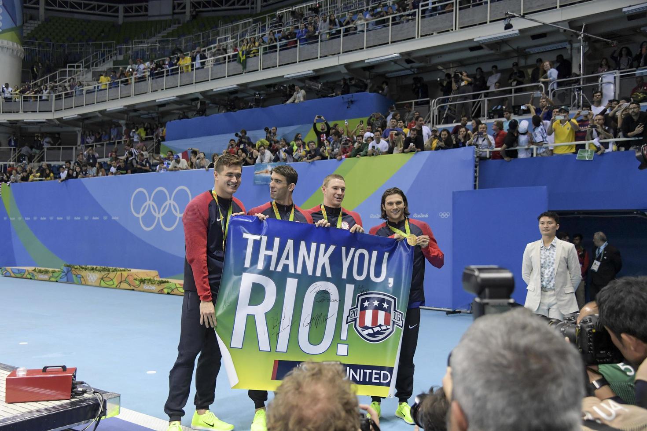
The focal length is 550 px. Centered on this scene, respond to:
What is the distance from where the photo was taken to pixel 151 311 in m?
10.2

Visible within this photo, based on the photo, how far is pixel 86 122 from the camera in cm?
2742

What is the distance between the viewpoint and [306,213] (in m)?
4.57

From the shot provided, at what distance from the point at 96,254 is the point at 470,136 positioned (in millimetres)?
12322

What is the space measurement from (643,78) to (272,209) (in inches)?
419

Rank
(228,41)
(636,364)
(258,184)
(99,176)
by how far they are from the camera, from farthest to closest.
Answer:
(228,41) > (99,176) > (258,184) > (636,364)

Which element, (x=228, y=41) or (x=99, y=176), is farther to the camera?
(x=228, y=41)

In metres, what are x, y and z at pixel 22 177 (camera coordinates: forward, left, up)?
(21.00, 11.49, 1.45)

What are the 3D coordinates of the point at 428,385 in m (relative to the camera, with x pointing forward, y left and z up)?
(5.24, -1.00, -1.62)

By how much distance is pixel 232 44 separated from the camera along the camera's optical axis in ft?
75.5

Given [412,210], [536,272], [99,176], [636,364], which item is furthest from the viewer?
[99,176]

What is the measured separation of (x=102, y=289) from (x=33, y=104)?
16507 mm

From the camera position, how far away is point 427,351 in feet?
22.2

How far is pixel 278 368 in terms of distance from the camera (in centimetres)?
391

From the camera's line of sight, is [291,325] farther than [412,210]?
No

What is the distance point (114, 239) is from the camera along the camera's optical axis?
16875 millimetres

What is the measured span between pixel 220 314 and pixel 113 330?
16.3 feet

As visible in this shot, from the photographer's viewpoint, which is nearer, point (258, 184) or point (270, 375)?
point (270, 375)

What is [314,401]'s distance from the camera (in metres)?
1.46

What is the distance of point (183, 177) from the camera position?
1477cm

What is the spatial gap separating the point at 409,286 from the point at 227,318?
4.64 ft

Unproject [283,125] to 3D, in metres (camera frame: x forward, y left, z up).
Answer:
(17.83, 1.30, 2.93)

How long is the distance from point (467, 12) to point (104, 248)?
42.1 ft
